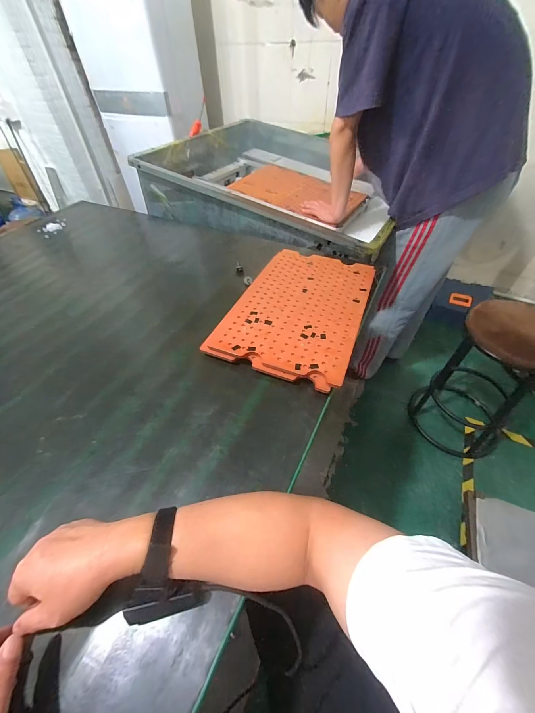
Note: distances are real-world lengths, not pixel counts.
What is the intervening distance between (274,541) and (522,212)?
1.651 metres

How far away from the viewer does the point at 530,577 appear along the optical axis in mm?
725

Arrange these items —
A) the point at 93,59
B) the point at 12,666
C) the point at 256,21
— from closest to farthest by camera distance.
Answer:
the point at 12,666 → the point at 256,21 → the point at 93,59

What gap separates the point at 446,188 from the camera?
0.738 m

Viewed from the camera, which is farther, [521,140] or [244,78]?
[244,78]

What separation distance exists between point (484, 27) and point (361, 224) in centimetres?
57.2

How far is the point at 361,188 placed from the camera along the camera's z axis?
122.9 cm

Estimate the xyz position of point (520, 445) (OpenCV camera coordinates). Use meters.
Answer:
(0.971, 0.344, 1.080)

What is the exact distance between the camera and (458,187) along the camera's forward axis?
2.384 feet

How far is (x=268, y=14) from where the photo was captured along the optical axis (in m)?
1.203

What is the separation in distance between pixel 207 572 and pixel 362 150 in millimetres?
1127

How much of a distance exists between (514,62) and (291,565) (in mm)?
1017

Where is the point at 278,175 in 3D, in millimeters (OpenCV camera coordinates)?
(47, -800, 1245)

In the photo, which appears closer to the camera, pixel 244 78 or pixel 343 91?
pixel 343 91

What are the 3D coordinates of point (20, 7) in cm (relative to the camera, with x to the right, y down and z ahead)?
(-106.2, -150.0, 120.7)

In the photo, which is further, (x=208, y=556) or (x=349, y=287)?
(x=349, y=287)

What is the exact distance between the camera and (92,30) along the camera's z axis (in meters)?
1.253

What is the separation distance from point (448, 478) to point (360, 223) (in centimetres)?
103.5

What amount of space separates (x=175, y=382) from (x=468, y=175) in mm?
861

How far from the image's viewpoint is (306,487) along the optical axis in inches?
40.96

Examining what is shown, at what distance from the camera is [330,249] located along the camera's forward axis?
0.868 meters

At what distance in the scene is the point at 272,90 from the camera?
140.6 cm

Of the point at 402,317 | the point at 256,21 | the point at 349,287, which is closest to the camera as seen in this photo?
the point at 349,287
